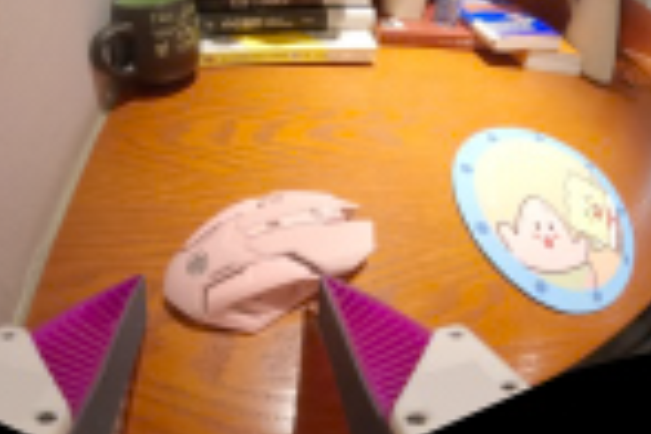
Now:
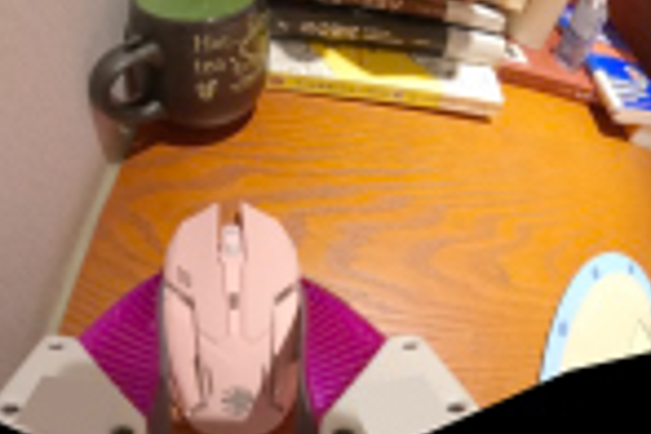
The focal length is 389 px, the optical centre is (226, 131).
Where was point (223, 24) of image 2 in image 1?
[168, 6]
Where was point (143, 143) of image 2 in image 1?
[124, 99]
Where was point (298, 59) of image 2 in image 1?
[222, 44]
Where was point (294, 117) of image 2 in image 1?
[224, 78]
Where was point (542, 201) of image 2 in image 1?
[425, 102]
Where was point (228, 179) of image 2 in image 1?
[181, 111]
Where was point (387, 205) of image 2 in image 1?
[292, 112]
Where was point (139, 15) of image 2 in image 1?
[116, 10]
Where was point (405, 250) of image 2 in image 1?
[308, 131]
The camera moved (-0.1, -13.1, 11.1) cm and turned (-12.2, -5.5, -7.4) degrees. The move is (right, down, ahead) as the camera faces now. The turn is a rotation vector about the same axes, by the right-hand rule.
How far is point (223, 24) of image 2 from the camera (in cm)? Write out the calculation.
Same point in image 1: (168, 6)
Lens distortion: small
Without the rotation = (168, 6) rotated by (12.2, 5.5, 7.4) degrees = (226, -97)
Parallax in y = -97 - 24 = -121 px
Pixels from centre = -97 - 131 = -228 px
Depth = (focal length * move down - pixels from centre * move ahead) / parallax = (389 * (-13.1) - (-228) * 11.1) / (-121) = (-5095.9 - (-2530.8)) / (-121) = -2565.1 / (-121) = 21.2 cm
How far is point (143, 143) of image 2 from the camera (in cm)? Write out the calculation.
Same point in image 1: (124, 99)
Lens distortion: small
Without the rotation = (124, 99) rotated by (12.2, 5.5, 7.4) degrees = (170, 3)
Parallax in y = 3 - 143 = -140 px
Pixels from centre = 3 - 131 = -128 px
Depth = (focal length * move down - pixels from centre * move ahead) / parallax = (389 * (-13.1) - (-128) * 11.1) / (-140) = (-5095.9 - (-1420.8)) / (-140) = -3675.1 / (-140) = 26.3 cm
